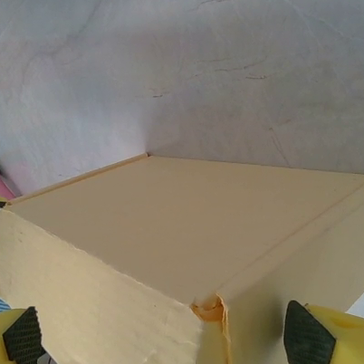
How much must you move, and which ways, to put your fingers on the box at (x=187, y=246)?
To land the fingertips on the box at (x=187, y=246), translate the gripper 0.8 centimetres right, 0.8 centimetres up and 2.4 centimetres forward.
